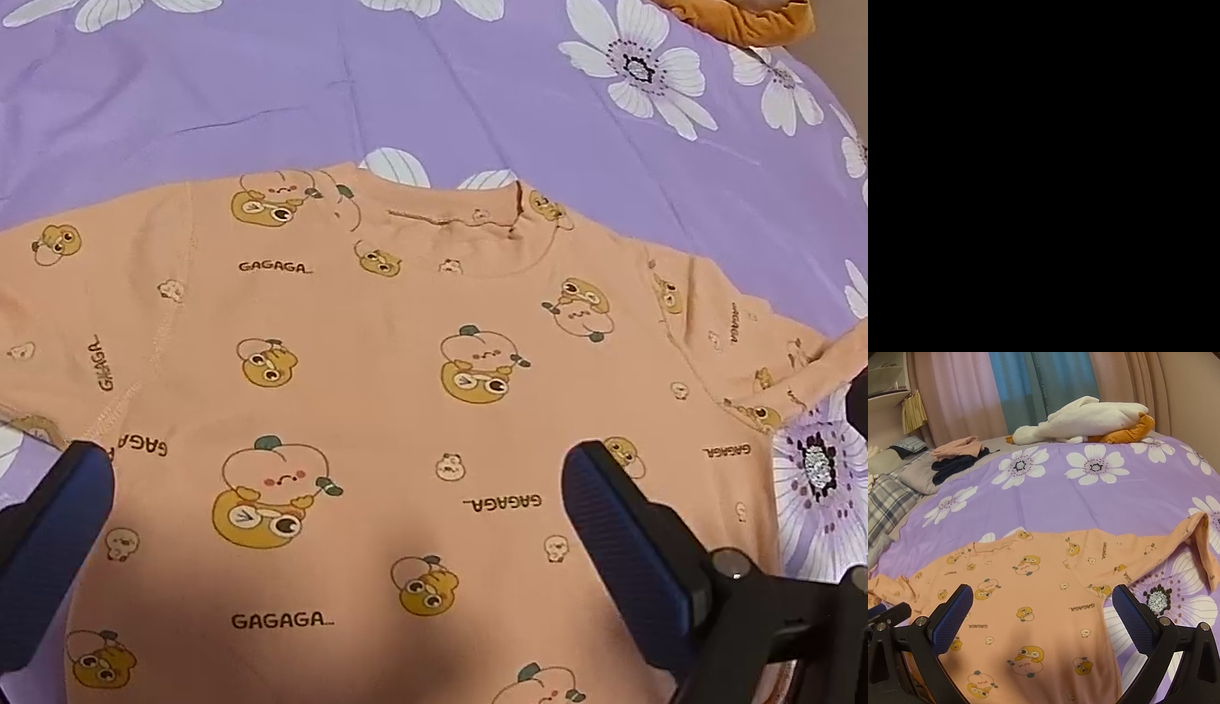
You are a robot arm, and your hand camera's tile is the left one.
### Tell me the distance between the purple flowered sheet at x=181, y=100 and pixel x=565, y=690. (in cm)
39 centimeters

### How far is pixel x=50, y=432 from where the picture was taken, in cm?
16 centimeters

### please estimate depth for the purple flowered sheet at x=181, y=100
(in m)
0.30 meters

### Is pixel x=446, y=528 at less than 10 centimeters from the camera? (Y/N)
N

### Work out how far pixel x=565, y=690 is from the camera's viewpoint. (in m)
0.19 meters

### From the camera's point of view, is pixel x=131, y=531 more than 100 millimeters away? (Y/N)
Y

